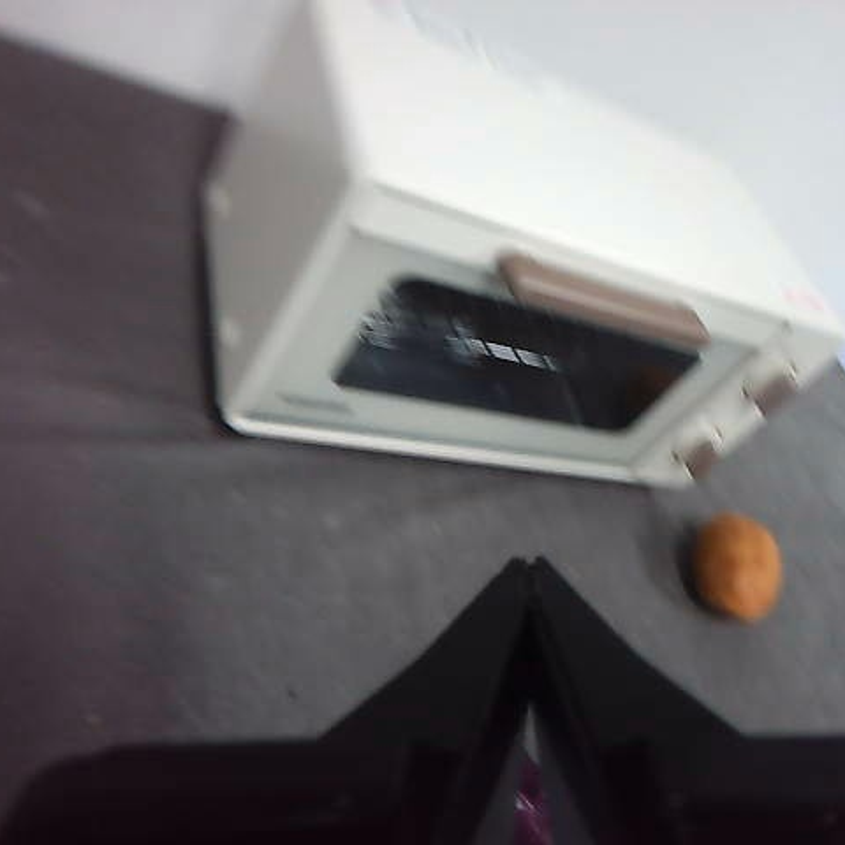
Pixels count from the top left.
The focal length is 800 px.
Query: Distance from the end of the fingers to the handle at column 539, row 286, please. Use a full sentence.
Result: The handle at column 539, row 286 sits 0.267 m from the gripper's fingertips.
